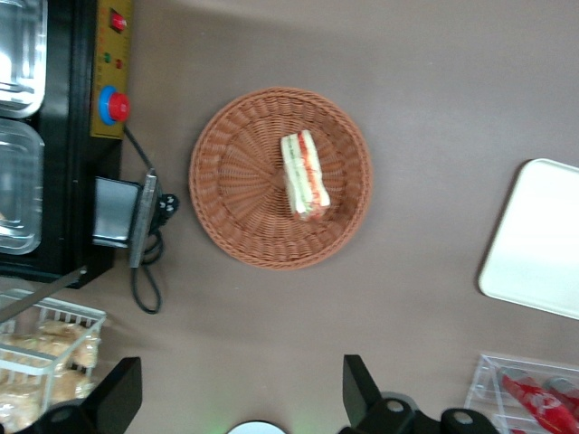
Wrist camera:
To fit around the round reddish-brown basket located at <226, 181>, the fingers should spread 0.29 m.
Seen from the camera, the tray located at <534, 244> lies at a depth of 0.63 m.
